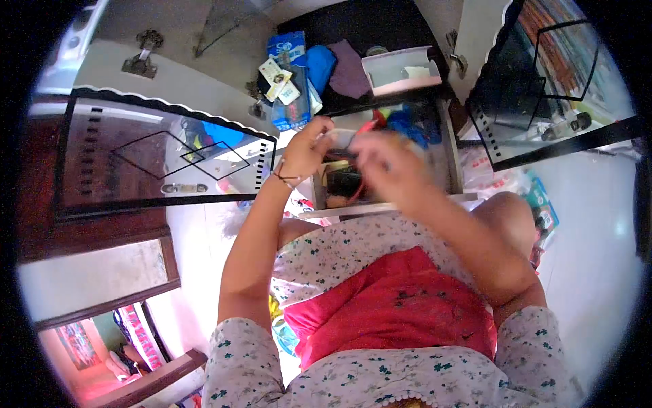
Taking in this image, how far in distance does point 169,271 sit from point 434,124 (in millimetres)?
1815

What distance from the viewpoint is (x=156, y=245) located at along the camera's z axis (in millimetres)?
1107

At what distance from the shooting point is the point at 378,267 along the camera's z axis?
15.13 inches

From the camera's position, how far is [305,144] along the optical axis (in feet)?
1.009

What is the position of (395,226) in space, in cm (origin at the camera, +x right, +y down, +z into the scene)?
(14.8, 4.0, 47.2)

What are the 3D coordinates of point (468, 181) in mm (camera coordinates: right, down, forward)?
(442, -90, 571)

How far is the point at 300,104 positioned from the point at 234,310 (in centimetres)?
40.6

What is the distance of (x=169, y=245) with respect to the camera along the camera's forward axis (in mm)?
1220

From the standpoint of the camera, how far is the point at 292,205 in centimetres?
71.1

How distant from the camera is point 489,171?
514mm

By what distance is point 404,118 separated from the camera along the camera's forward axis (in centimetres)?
52.5

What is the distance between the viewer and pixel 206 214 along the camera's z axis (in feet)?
3.432

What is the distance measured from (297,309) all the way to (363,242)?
20.3 centimetres

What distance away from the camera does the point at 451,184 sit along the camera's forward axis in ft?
1.685

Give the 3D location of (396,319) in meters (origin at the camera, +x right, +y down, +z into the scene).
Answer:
(0.095, 0.163, 0.268)
